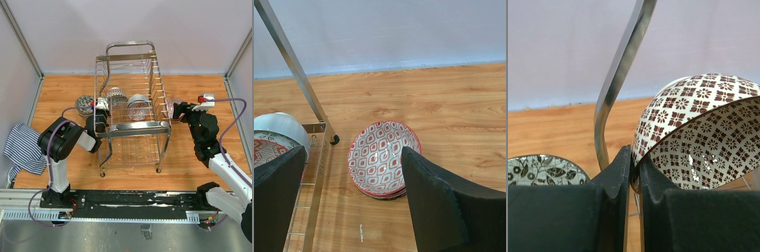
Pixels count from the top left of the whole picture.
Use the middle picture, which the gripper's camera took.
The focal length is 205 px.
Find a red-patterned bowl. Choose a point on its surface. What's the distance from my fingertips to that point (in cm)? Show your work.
Where the fingertips would meet: pixel (352, 151), depth ≈ 14.9 cm
Red-patterned bowl: pixel (381, 157), depth ≈ 35.6 cm
Forward = object depth - fingertip depth = 35.6 - 14.9 = 20.7 cm
Right of the fingertips ≈ 4.2 cm
Down from the fingertips ≈ 3.8 cm
Total distance = √(forward² + right² + down²) = √(20.7² + 4.2² + 3.8²) = 21.5 cm
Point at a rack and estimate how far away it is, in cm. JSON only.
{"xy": [321, 161], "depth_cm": 34.4}
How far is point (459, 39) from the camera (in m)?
0.504
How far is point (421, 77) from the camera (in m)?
0.524
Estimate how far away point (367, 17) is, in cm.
48.9
